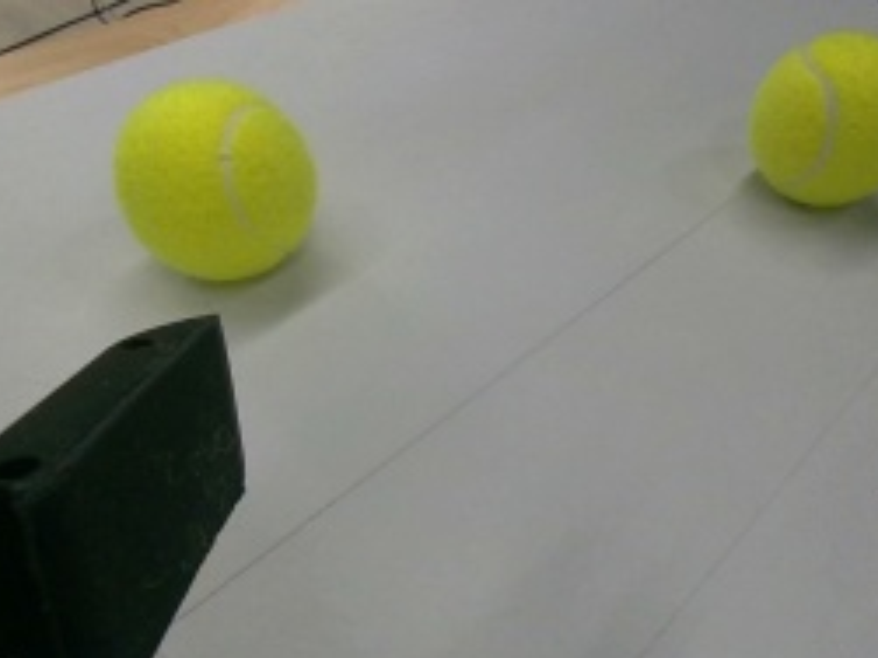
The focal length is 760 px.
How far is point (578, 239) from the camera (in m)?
0.30
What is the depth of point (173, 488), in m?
0.08
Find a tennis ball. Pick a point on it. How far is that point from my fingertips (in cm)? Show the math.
Where the fingertips would meet: at (550, 387), depth ~ 10.8 cm
Tennis ball: at (215, 173), depth ~ 23.6 cm
Forward = object depth - fingertip depth = 23.6 - 10.8 = 12.8 cm
Right of the fingertips ~ -9.9 cm
Down from the fingertips ~ -7.2 cm
Distance = sqrt(forward**2 + right**2 + down**2) = sqrt(12.8**2 + (-9.9)**2 + (-7.2)**2) = 17.7 cm
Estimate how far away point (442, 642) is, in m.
0.19
